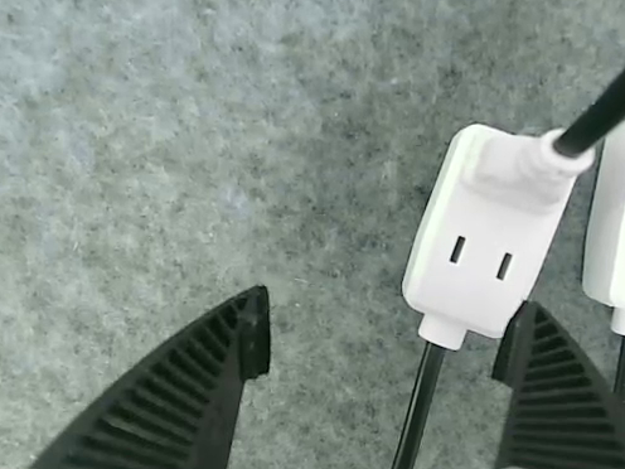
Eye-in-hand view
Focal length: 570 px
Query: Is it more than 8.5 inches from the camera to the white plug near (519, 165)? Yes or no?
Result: no
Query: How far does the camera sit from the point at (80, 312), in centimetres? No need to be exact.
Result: Approximately 16 centimetres.
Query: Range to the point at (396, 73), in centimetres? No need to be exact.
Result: About 16 centimetres.
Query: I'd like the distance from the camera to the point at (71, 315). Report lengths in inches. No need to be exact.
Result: The camera is 6 inches from the point at (71, 315).
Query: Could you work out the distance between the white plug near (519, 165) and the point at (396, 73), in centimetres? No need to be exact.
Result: Close to 5 centimetres.
